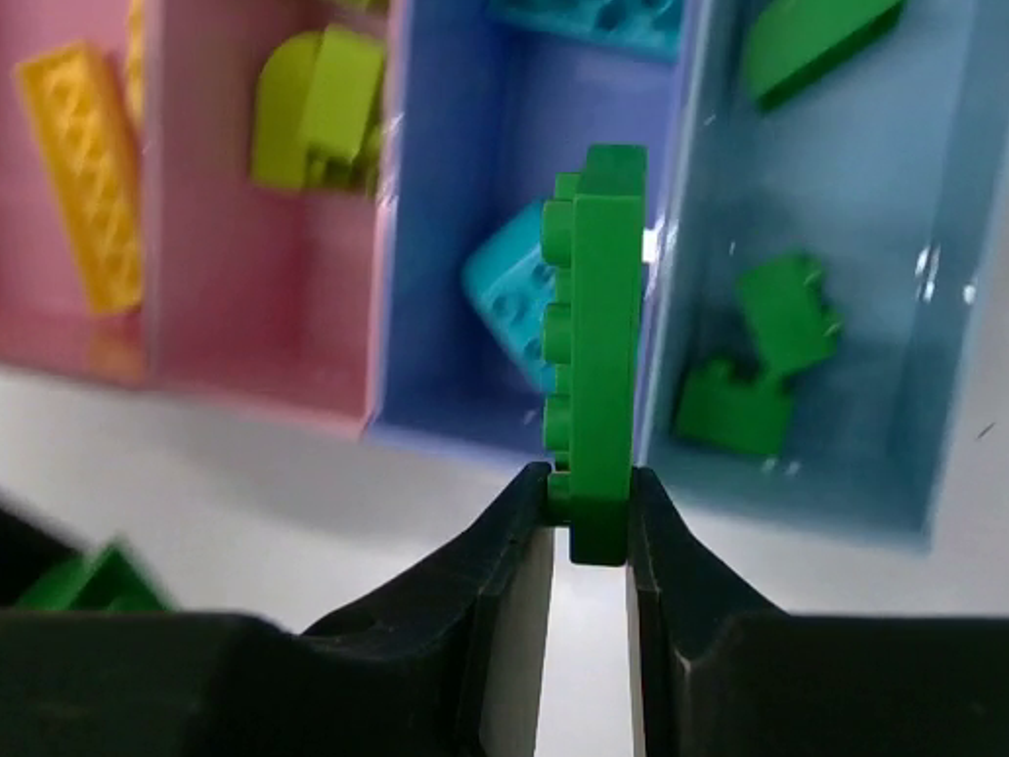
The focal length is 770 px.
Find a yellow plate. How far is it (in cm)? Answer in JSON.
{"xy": [85, 165], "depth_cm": 28.7}
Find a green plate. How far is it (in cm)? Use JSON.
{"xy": [603, 313], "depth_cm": 10.6}
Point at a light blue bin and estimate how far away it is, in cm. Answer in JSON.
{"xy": [896, 177], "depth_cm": 23.4}
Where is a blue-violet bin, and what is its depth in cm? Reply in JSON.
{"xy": [437, 118], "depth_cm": 21.3}
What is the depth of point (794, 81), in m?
0.229
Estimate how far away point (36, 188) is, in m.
0.306
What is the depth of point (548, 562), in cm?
12.5
